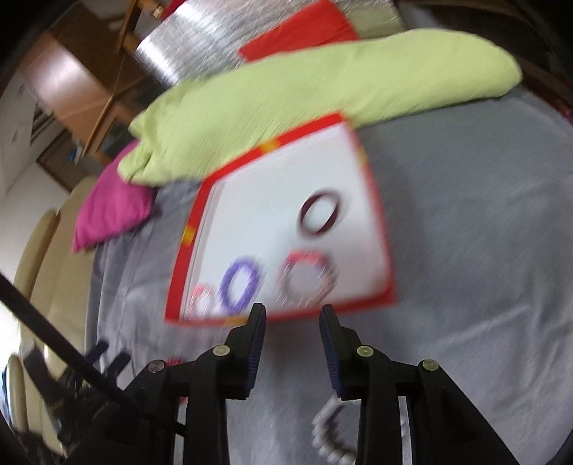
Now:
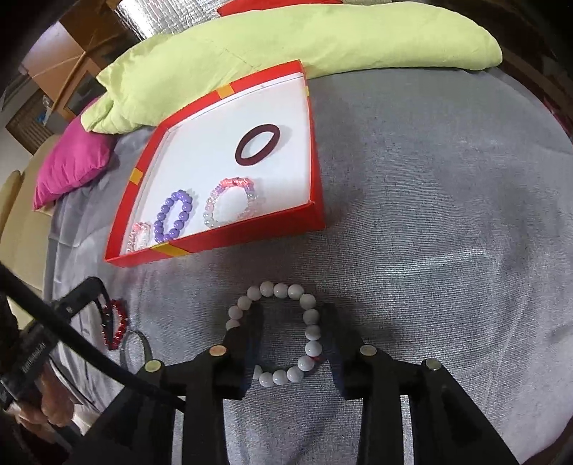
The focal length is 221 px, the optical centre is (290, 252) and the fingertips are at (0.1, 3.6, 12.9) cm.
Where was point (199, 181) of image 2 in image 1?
[263, 247]
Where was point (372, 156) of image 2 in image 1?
[431, 224]
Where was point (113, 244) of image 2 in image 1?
[172, 305]
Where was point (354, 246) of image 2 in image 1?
[421, 320]
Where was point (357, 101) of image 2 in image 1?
[406, 157]
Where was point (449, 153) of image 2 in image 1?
[496, 207]
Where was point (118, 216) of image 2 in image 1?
[174, 277]
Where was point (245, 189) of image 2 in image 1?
[316, 263]
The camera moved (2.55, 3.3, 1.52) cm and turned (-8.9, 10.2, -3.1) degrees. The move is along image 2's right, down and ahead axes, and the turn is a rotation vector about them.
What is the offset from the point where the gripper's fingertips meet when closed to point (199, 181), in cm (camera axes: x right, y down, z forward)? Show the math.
Match in image 1: (263, 247)
Lens distortion: too large to triangulate
Depth ≈ 21.0 cm
Right of the camera ≈ -9.6 cm
Down from the camera ≈ -7.5 cm
Offset = (right, down, depth) - fingertips = (-9.6, -7.5, 21.0) - (0.1, 3.6, 12.9) = (-9.7, -11.1, 8.1) cm
Would closing now pinch that exact spot? no
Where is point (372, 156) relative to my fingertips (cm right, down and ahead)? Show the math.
Match in image 1: (431, 224)
Lens distortion: too large to triangulate
Depth ≈ 15.5 cm
Right of the camera ≈ 6.5 cm
Down from the camera ≈ -7.6 cm
Offset = (right, down, depth) - fingertips = (6.5, -7.6, 15.5) - (0.1, 3.6, 12.9) = (6.4, -11.2, 2.6) cm
Would closing now pinch that exact spot? no
